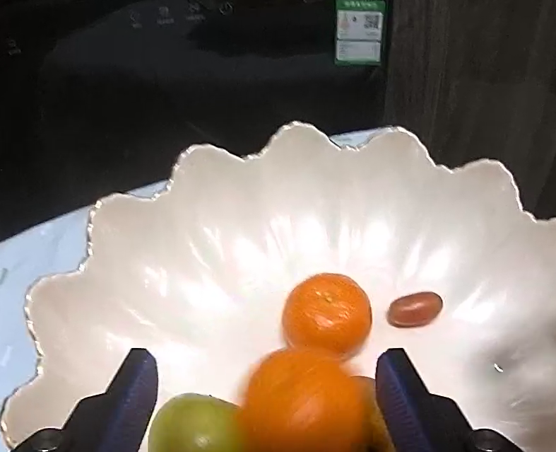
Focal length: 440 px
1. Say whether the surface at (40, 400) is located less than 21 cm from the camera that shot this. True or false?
true
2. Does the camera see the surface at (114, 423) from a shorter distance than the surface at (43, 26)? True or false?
true
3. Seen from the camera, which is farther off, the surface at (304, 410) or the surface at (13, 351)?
the surface at (13, 351)
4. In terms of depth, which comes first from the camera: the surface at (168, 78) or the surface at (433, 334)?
the surface at (433, 334)
